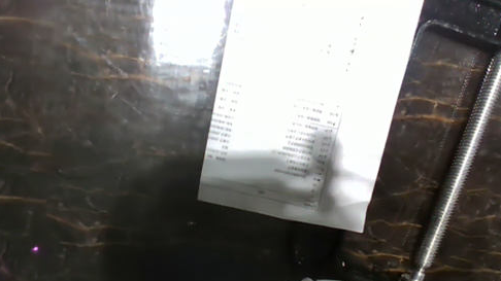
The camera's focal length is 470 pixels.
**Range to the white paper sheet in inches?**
Depth: 15.6 inches.

